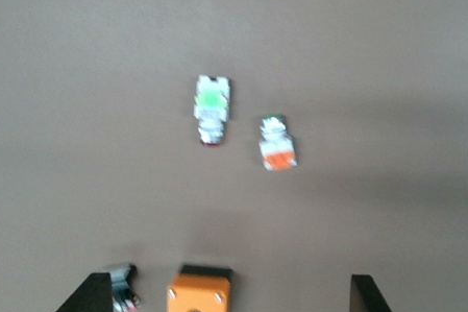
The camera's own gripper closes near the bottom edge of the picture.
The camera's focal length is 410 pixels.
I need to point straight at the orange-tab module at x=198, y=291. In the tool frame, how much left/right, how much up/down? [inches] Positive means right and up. [-2.4, -5.7]
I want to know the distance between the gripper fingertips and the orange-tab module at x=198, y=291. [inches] 13.9
